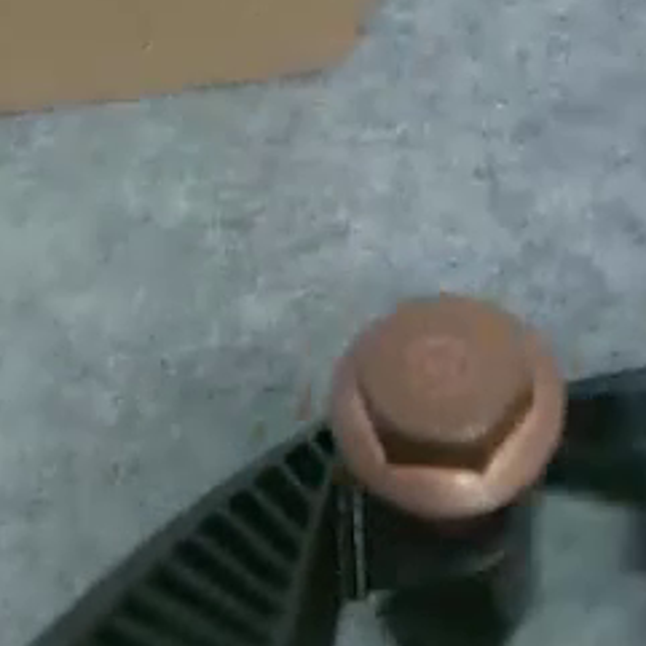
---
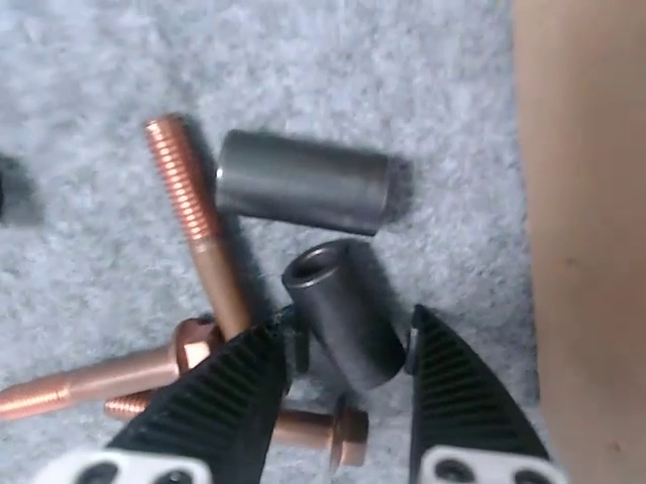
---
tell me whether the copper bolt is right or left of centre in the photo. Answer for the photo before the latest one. right
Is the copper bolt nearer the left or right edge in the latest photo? left
